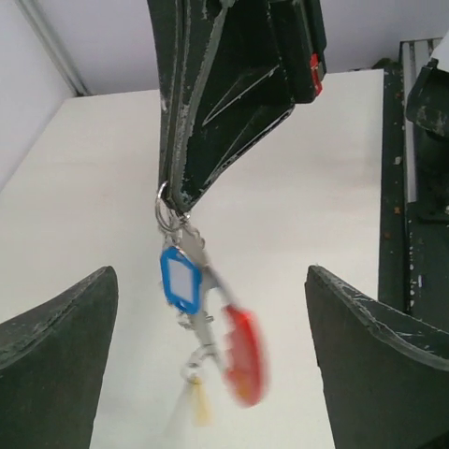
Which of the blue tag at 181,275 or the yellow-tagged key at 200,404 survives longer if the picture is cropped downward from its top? The yellow-tagged key.
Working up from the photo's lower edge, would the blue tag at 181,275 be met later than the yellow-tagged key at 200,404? Yes.
